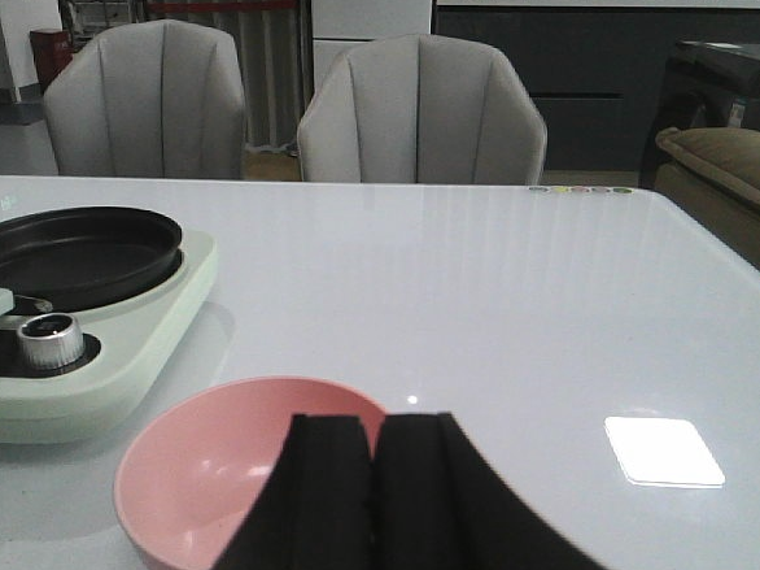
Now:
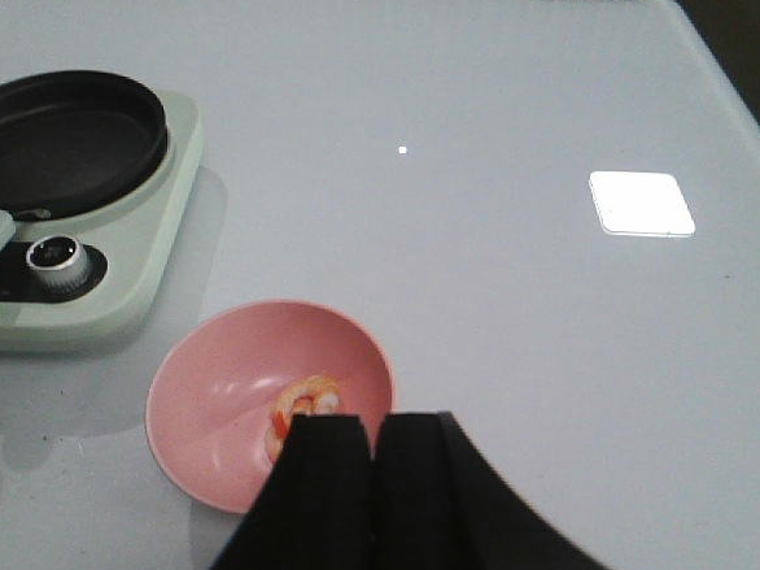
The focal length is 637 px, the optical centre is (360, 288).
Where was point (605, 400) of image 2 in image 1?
[662, 507]
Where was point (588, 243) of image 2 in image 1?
[614, 364]
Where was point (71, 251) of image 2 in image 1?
[66, 325]
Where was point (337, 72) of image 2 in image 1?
[350, 239]
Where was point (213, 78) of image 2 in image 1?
[232, 243]
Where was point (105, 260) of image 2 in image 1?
[100, 344]
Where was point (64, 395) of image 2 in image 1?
[25, 496]
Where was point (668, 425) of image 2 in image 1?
[744, 532]
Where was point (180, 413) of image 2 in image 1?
[156, 492]
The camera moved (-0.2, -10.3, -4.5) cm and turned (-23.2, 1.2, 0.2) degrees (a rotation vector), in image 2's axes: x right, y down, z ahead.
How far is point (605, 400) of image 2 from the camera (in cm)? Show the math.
Match in image 1: (662, 507)
Lens distortion: small
With the camera's turn undone = (662, 507) rotated by (23.2, -1.2, -0.2) degrees = (631, 239)
Shift in y = 239 - 400 = -161 px
Pixels from centre = 239 - 288 = -49 px
Depth = (focal length * move down - pixels from centre * move ahead) / shift = (637 * (-10.3) - (-49) * (-4.5)) / (-161) = (-6561.1 - 220.5) / (-161) = -6781.6 / (-161) = 42.1 cm
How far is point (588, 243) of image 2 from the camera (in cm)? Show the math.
Match in image 1: (614, 364)
Lens distortion: small
With the camera's turn undone = (614, 364) rotated by (23.2, -1.2, -0.2) degrees = (607, 100)
Shift in y = 100 - 243 = -143 px
Pixels from centre = 100 - 288 = -188 px
Depth = (focal length * move down - pixels from centre * move ahead) / shift = (637 * (-10.3) - (-188) * (-4.5)) / (-143) = (-6561.1 - 846) / (-143) = -7407.1 / (-143) = 51.8 cm
